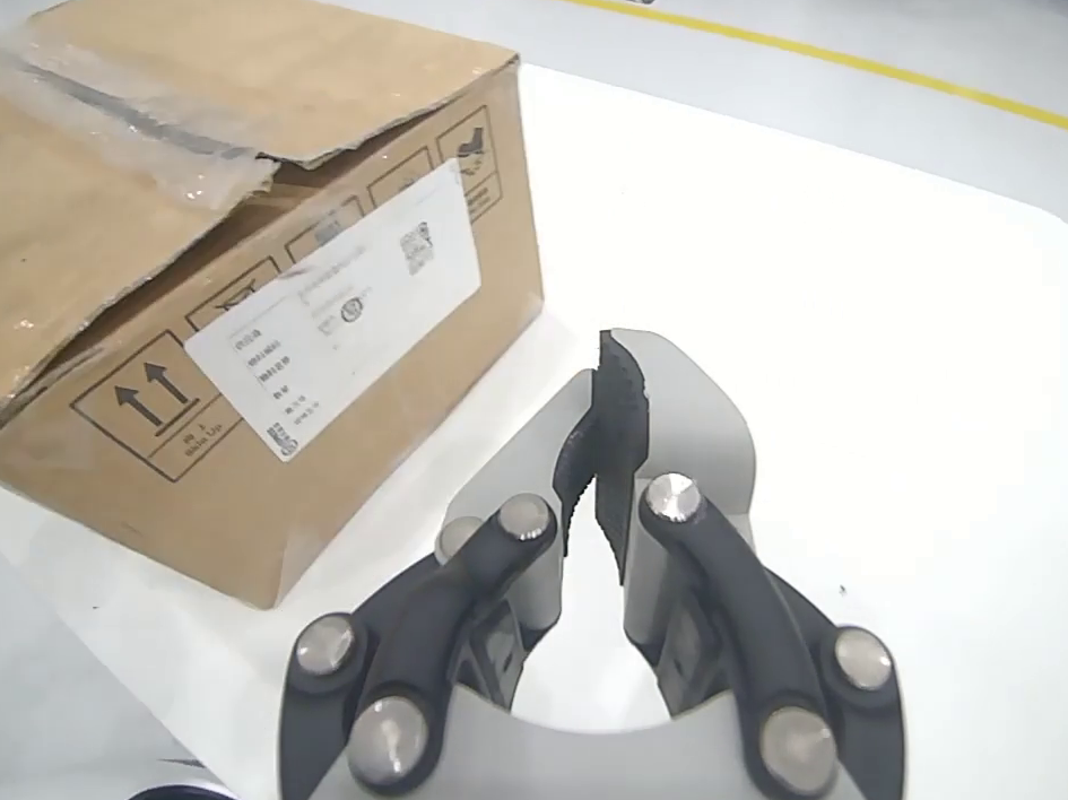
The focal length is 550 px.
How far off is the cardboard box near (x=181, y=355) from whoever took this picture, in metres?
In camera coordinates, the cardboard box near (x=181, y=355) has a depth of 0.172 m.
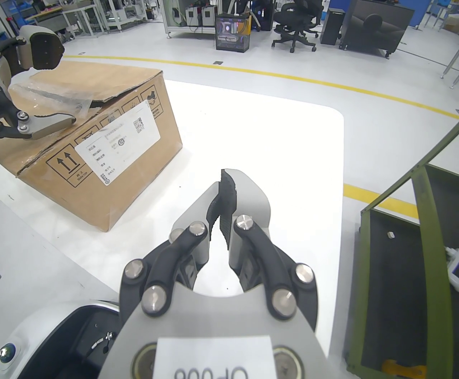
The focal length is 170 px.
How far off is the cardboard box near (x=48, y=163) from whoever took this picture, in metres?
In camera coordinates, the cardboard box near (x=48, y=163) has a depth of 0.185 m.
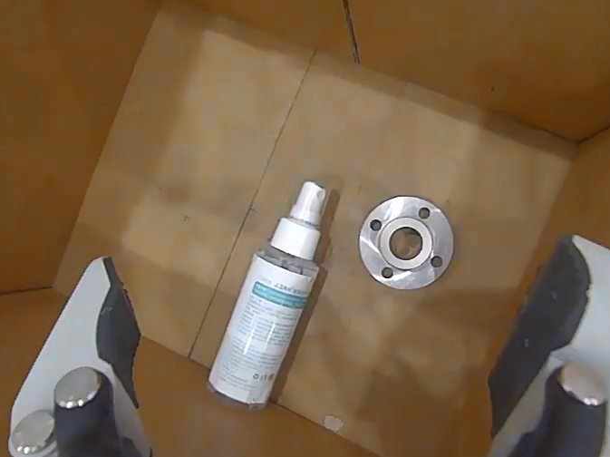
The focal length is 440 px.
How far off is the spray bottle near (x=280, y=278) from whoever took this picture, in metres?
In camera coordinates, the spray bottle near (x=280, y=278) has a depth of 0.243 m.
